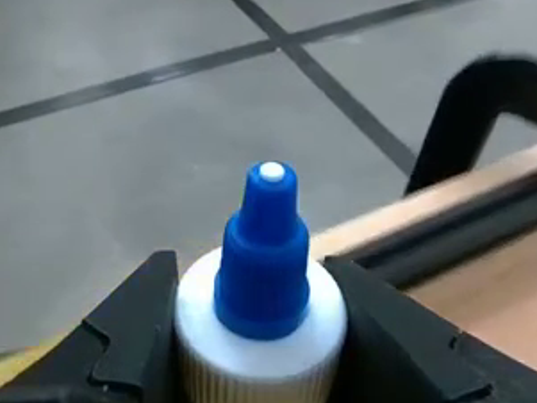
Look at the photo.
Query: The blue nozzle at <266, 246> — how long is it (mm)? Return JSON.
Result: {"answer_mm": 25}
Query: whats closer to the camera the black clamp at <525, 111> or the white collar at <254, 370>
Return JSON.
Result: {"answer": "white collar"}
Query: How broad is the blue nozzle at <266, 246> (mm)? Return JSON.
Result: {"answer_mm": 12}
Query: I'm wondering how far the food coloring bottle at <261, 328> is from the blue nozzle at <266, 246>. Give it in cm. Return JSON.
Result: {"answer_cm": 1.2}
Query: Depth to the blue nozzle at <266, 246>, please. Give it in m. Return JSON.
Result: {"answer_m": 0.079}
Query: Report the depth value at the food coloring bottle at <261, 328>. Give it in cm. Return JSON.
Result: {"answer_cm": 8.3}
